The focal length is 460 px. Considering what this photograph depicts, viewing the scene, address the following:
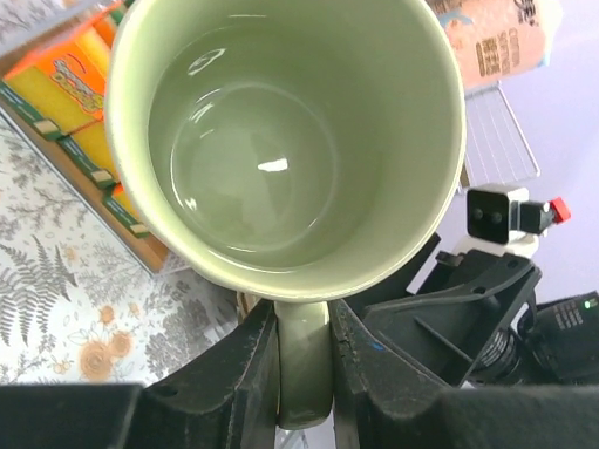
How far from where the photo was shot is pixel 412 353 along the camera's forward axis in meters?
0.271

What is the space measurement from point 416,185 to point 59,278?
46.1 cm

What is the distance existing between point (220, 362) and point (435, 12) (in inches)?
18.91

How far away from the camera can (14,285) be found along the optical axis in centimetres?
43.6

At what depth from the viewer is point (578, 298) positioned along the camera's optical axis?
0.336 m

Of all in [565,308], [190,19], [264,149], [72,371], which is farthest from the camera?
[72,371]

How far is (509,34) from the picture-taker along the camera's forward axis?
0.455m

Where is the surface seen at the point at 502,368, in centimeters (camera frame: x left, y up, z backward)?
(-15.3, -10.8, -33.5)

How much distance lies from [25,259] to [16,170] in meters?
0.093

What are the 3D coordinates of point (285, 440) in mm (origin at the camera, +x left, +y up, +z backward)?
(26, -398, -825)

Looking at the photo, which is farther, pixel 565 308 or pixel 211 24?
pixel 565 308

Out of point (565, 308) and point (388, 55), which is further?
point (565, 308)

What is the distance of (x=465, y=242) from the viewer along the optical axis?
366 millimetres

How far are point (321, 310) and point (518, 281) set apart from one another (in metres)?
0.214

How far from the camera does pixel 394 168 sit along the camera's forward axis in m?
0.141

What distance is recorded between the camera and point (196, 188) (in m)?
0.150

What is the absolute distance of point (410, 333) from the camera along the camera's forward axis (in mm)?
269

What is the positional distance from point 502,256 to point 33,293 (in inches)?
16.79

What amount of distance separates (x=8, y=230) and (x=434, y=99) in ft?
1.486

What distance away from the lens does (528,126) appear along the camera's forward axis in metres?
0.696

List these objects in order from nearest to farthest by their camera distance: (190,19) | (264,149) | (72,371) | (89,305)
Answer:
(190,19)
(264,149)
(72,371)
(89,305)

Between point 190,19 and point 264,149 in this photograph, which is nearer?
point 190,19

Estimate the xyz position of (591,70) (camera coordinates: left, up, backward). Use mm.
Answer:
(-422, 222, -662)
